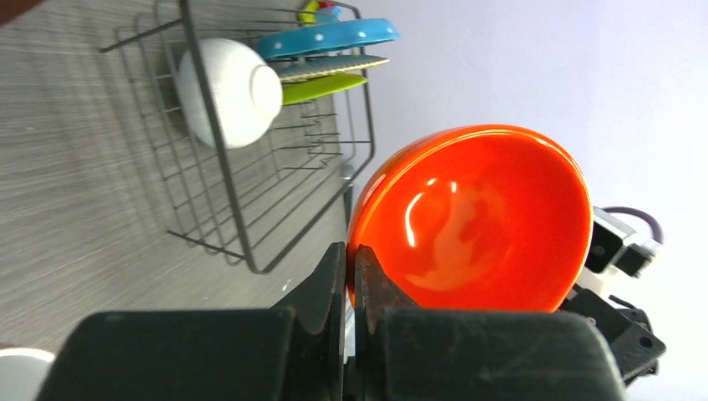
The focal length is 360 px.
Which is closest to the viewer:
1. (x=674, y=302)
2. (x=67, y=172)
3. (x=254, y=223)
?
(x=67, y=172)

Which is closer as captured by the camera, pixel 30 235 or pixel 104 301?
pixel 30 235

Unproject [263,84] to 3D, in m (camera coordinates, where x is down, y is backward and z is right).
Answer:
(-0.120, -0.370, -0.093)

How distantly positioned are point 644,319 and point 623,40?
52.6 cm

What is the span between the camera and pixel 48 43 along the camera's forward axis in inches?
10.53

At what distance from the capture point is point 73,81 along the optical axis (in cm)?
28.4

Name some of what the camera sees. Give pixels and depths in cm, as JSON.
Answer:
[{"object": "white bowl", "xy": [230, 92], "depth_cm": 34.9}, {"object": "rack", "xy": [232, 185], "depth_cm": 30.1}]

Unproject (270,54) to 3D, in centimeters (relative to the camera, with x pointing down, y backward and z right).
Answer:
(-17.2, -42.1, -9.8)

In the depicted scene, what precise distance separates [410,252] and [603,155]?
0.688 metres

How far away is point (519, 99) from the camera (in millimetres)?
701

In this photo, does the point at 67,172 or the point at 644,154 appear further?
the point at 644,154

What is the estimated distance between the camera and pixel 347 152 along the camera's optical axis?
84.2 centimetres

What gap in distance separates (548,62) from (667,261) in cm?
46.0

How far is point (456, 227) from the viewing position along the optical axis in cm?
17.8

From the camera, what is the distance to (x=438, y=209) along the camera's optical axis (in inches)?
6.94

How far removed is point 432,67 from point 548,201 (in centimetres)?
64.0

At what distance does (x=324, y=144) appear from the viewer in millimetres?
730

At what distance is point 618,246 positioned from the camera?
0.277 m
